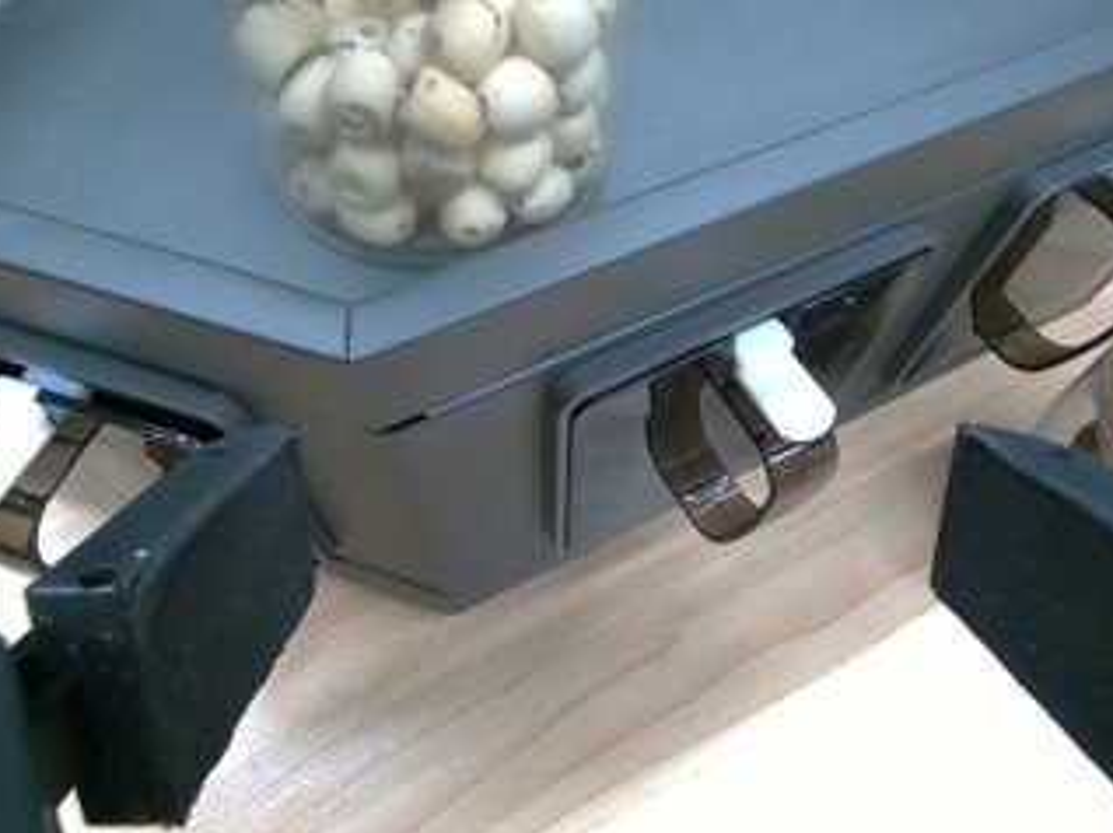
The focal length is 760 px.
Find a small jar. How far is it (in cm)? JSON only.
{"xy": [435, 99], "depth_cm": 10.2}
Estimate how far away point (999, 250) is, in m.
0.166
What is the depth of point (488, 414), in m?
0.127
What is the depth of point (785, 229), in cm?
12.5
